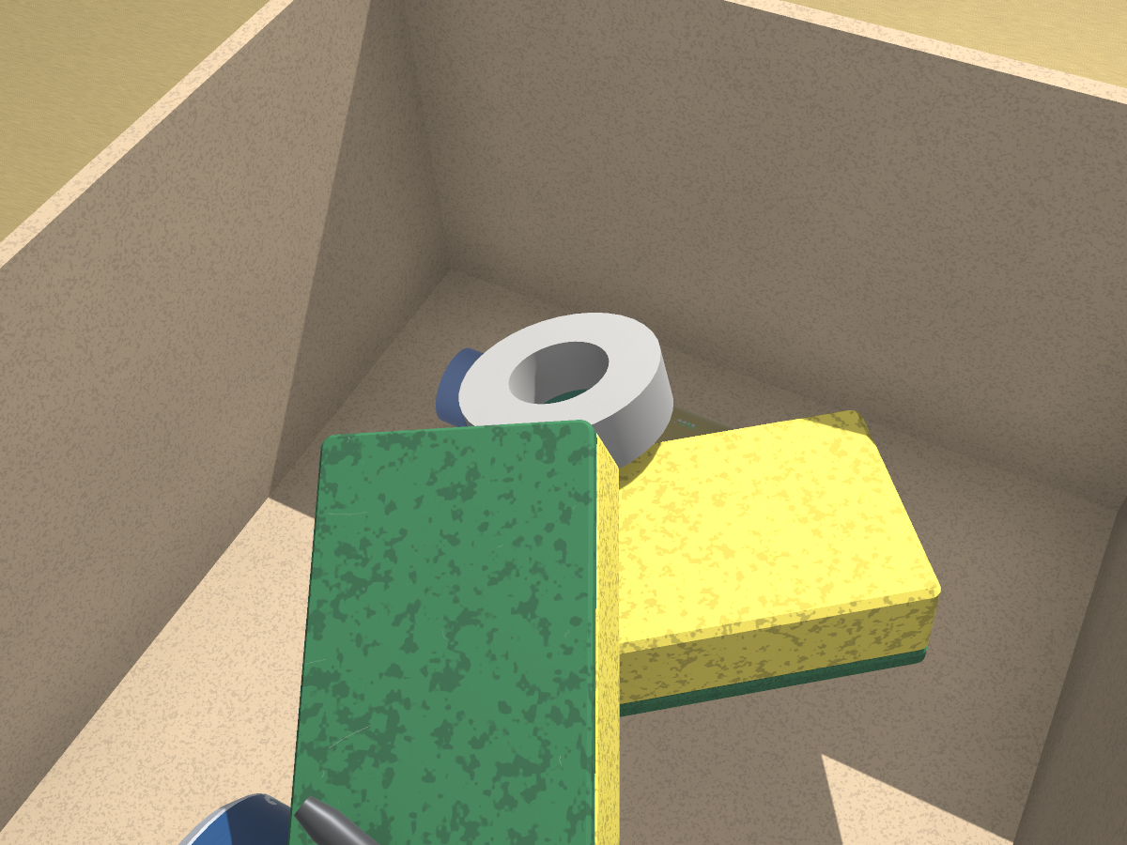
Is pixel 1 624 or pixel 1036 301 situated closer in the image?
pixel 1 624

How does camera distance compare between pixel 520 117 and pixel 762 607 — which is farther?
pixel 520 117

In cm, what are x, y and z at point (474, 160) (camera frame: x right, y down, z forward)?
(-3.5, -10.2, 47.0)

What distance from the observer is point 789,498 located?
352 millimetres

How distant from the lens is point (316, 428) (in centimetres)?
47.7

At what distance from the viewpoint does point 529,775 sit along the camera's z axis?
276 millimetres

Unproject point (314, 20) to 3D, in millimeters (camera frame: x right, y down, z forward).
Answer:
(-79, -128, 384)

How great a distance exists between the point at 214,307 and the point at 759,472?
182 mm

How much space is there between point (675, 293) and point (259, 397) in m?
0.163

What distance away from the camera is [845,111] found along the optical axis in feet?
1.209

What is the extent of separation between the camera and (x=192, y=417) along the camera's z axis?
1.318ft

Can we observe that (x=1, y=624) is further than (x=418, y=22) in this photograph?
No

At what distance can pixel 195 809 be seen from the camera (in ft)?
1.280

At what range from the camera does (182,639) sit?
428 millimetres

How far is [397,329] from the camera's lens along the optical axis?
0.508 meters

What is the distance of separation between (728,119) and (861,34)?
0.058m

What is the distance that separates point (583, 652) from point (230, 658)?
18.8cm
